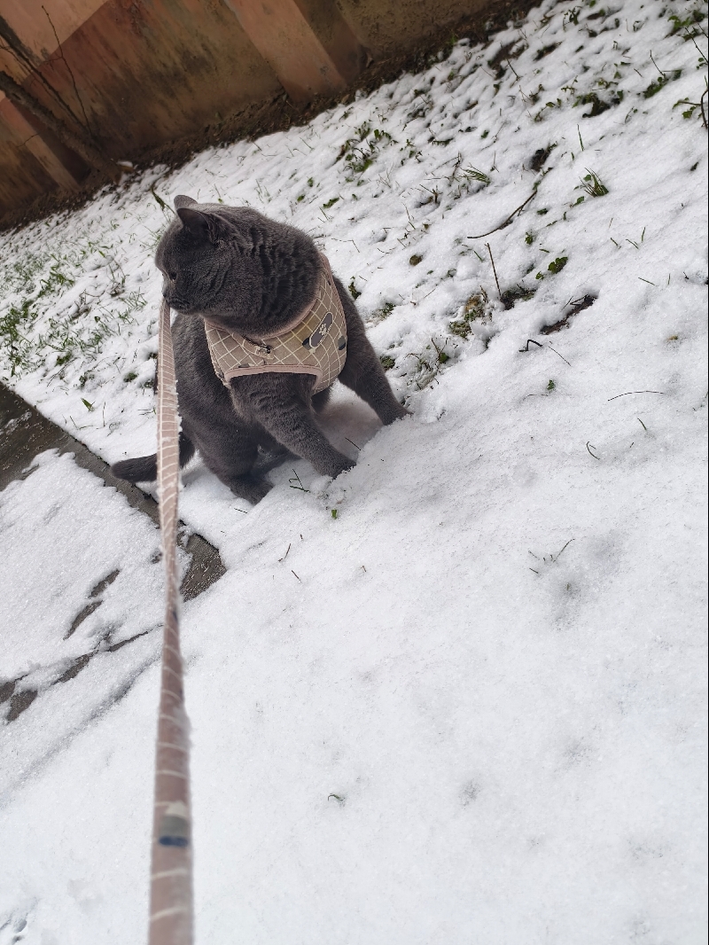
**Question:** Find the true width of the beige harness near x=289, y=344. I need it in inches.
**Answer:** 6.0

